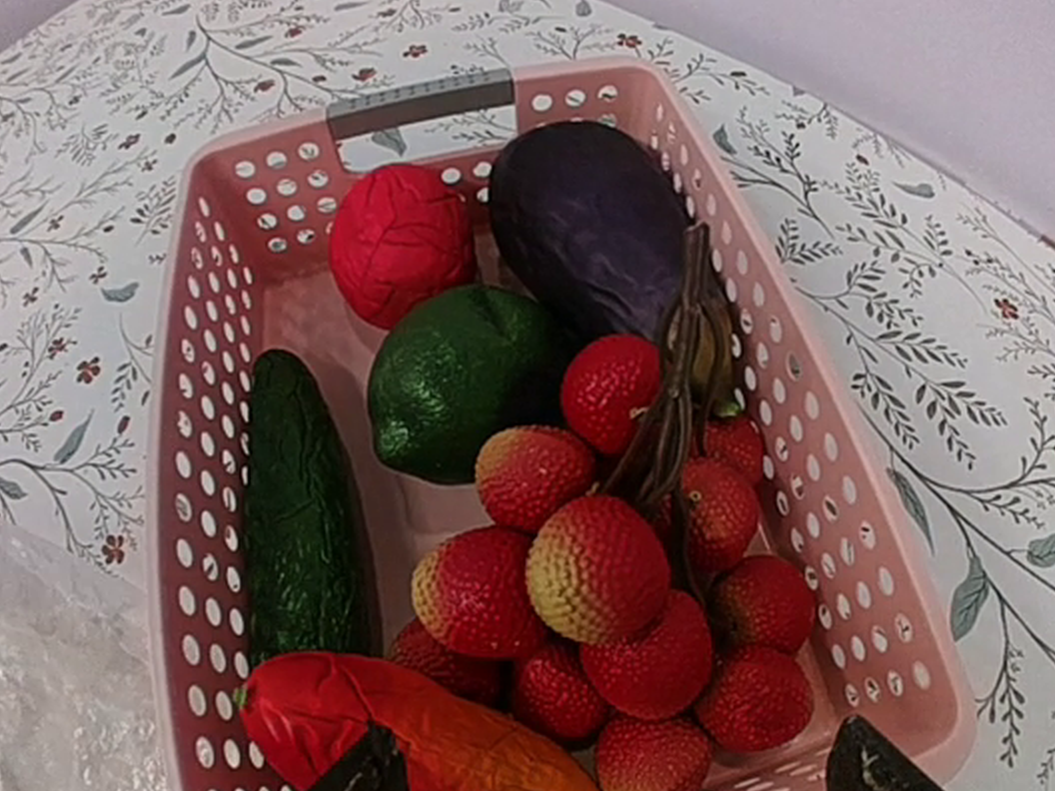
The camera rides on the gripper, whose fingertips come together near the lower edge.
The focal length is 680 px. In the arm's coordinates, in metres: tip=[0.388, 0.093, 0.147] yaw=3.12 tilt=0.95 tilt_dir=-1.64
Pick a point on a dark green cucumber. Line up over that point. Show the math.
Dark green cucumber: pixel (304, 558)
Where the gripper would land: (593, 756)
Offset right in the picture ≈ -0.094 m
Offset up in the picture ≈ 0.058 m
Picture right, in the arm's axes = (cos(yaw), sin(yaw)) = (cos(3.12), sin(3.12)) = (-1.000, 0.022)
Picture up, in the arm's axes = (-sin(yaw), cos(yaw)) = (-0.022, -1.000)
Move = offset right × picture right + offset up × picture up = -0.094 × (-1.000, 0.022) + 0.058 × (-0.022, -1.000) = (0.093, -0.060) m
Goal = tip + move = (0.388, 0.093) + (0.093, -0.060) = (0.481, 0.033) m
Distance to move = √(0.093² + (-0.060)²) = 0.111 m
Already lined up (within 0.02 m)? 0.111 ≥ 0.02, so no
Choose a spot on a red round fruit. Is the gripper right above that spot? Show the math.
Red round fruit: pixel (654, 674)
Where the gripper would land: (593, 756)
Offset right in the picture ≈ 0.016 m
Offset up in the picture ≈ 0.022 m
Picture right, in the arm's axes = (cos(yaw), sin(yaw)) = (cos(3.12), sin(3.12)) = (-1.000, 0.022)
Picture up, in the arm's axes = (-sin(yaw), cos(yaw)) = (-0.022, -1.000)
Move = offset right × picture right + offset up × picture up = 0.016 × (-1.000, 0.022) + 0.022 × (-0.022, -1.000) = (-0.016, -0.022) m
Goal = tip + move = (0.388, 0.093) + (-0.016, -0.022) = (0.372, 0.071) m
Distance to move = √((-0.016)² + (-0.022)²) = 0.027 m
Lined up (within 0.02 m)? 0.027 ≥ 0.02, so no
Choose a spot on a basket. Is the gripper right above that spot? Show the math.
Basket: pixel (250, 288)
Where the gripper would land: (593, 756)
Offset right in the picture ≈ -0.157 m
Offset up in the picture ≈ 0.188 m
Picture right, in the arm's axes = (cos(yaw), sin(yaw)) = (cos(3.12), sin(3.12)) = (-1.000, 0.022)
Picture up, in the arm's axes = (-sin(yaw), cos(yaw)) = (-0.022, -1.000)
Move = offset right × picture right + offset up × picture up = -0.157 × (-1.000, 0.022) + 0.188 × (-0.022, -1.000) = (0.153, -0.191) m
Goal = tip + move = (0.388, 0.093) + (0.153, -0.191) = (0.541, -0.098) m
Distance to move = √(0.153² + (-0.191)²) = 0.245 m
Lined up (within 0.02 m)? 0.245 ≥ 0.02, so no
